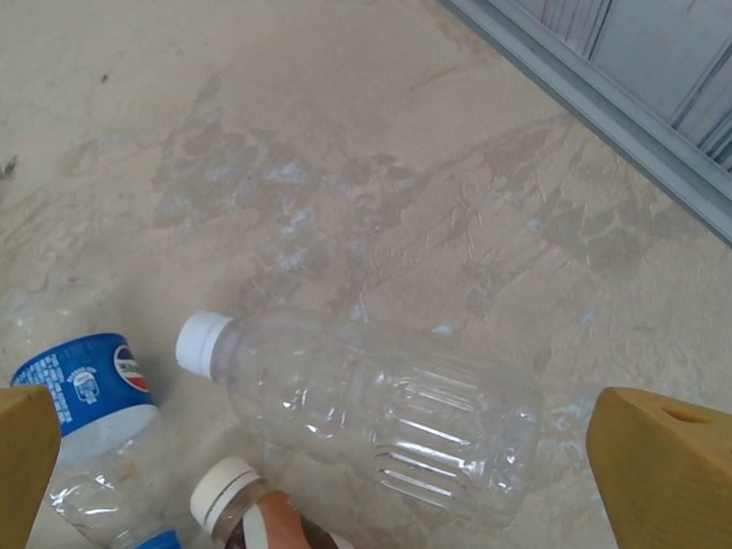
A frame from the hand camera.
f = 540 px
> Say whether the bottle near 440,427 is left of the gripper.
No.
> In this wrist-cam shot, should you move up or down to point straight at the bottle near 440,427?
Down.
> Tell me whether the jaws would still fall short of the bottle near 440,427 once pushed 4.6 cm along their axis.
Yes.
